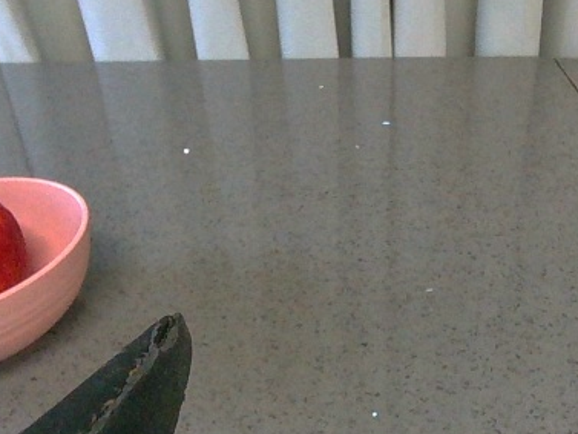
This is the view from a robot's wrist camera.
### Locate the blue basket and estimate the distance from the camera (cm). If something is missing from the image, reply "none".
none

